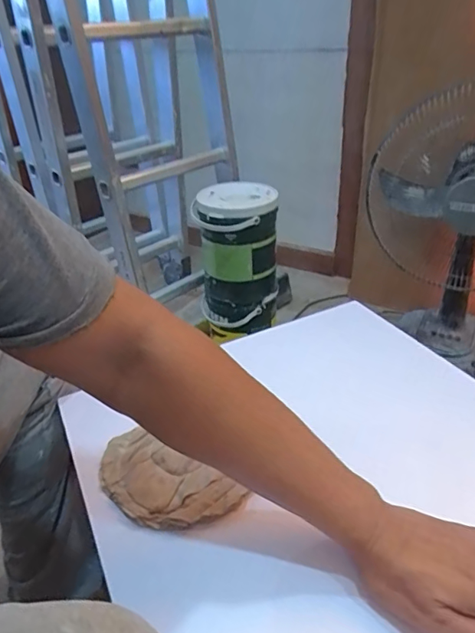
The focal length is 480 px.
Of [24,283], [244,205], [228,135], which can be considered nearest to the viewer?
[24,283]

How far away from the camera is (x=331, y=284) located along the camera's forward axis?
1594mm

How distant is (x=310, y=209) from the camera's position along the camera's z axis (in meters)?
1.499

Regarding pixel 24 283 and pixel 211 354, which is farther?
pixel 211 354

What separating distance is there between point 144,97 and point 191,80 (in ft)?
0.639

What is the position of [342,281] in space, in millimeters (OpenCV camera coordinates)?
(346, -114, 1580)

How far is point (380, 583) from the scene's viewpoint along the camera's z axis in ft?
1.201

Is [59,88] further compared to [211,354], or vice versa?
[59,88]

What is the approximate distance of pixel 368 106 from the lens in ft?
4.200

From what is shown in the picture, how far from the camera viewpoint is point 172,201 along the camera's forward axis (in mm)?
1377

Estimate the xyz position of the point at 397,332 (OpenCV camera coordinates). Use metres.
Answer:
(0.231, 0.024, 0.696)

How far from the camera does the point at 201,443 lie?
359 millimetres

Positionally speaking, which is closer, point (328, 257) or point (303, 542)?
point (303, 542)

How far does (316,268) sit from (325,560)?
1278 millimetres

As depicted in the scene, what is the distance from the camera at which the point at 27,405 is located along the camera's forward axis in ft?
1.915

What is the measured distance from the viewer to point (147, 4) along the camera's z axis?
1137 mm

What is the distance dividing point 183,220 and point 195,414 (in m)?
1.083

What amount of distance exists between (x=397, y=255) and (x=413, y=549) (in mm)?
801

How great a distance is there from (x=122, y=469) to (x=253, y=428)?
0.212 meters

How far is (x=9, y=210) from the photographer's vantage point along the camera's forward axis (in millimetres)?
287

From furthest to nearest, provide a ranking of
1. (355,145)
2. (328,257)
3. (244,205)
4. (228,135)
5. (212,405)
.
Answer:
(328,257)
(355,145)
(228,135)
(244,205)
(212,405)

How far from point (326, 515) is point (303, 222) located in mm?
1232

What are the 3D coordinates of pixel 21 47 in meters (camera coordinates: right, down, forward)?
(-0.425, -0.529, 0.948)
